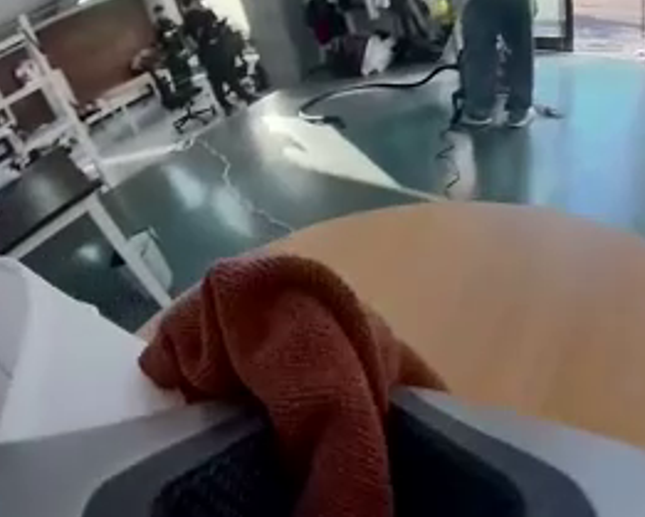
<question>Between the cloth @ x=307, y=379 and point x=626, y=384, which is at greater depth?
Options: the cloth @ x=307, y=379 | point x=626, y=384</question>
<answer>point x=626, y=384</answer>
<question>Tell me whether point x=258, y=218 is closer to the camera than point x=418, y=241.
Options: Yes | No</question>
<answer>No</answer>
<question>How far from point x=431, y=184 is the cloth @ x=307, y=379?
Options: 165.9 in | 355.2 in | 36.2 in | 77.4 in</question>
<answer>77.4 in</answer>
